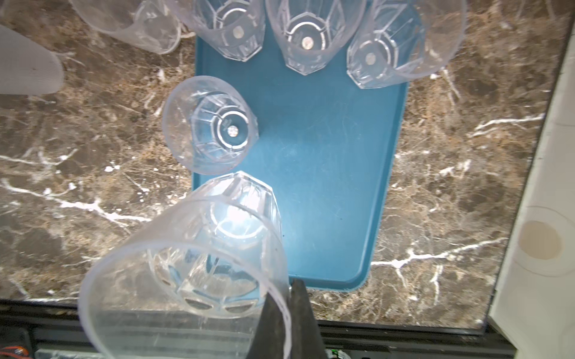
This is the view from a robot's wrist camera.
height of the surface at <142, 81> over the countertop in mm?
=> 0
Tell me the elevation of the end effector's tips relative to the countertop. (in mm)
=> 205
